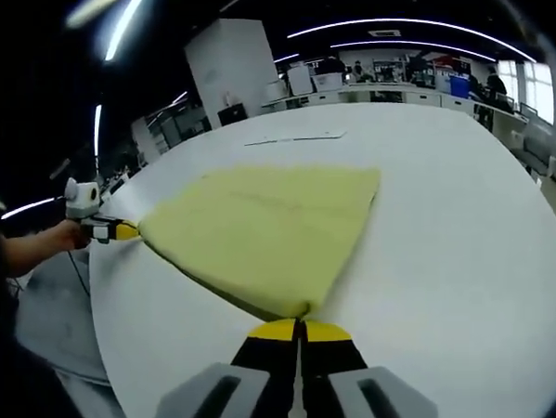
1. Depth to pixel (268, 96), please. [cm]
about 244.5 centimetres
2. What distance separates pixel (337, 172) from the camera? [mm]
about 252 millimetres
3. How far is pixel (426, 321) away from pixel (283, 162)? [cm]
about 33.5 centimetres
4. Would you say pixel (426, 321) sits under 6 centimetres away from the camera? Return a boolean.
false
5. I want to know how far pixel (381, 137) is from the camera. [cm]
about 34.8 centimetres
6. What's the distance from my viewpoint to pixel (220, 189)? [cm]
about 32.4 centimetres
